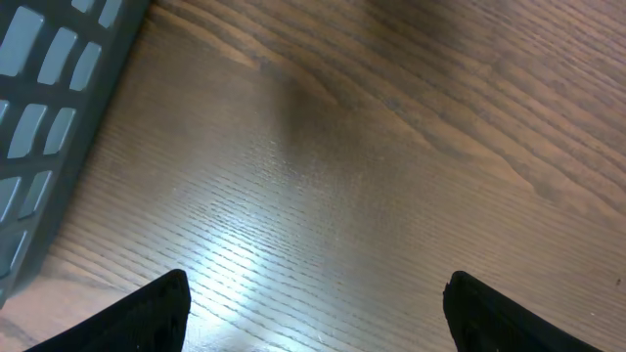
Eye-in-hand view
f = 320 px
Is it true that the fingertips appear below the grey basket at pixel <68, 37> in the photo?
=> Yes.
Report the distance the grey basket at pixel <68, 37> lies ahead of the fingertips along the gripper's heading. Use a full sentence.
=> Measured along the approach axis, the fingertips are short of the grey basket at pixel <68, 37> by 8.3 centimeters.
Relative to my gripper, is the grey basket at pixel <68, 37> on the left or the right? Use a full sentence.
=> In the photo, the grey basket at pixel <68, 37> is found to the left of the gripper.
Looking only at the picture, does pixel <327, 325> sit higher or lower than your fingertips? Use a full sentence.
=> In the picture, pixel <327, 325> appears lower than the fingertips.
